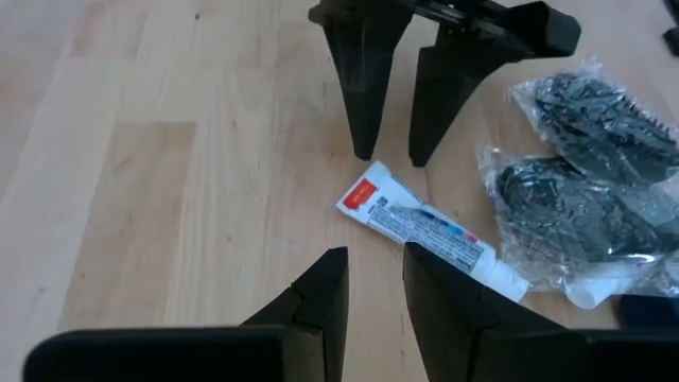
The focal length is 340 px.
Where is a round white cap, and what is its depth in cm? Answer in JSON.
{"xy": [505, 281], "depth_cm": 17.0}
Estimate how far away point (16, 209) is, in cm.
18.1
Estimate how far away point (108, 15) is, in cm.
24.1
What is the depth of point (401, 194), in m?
0.190
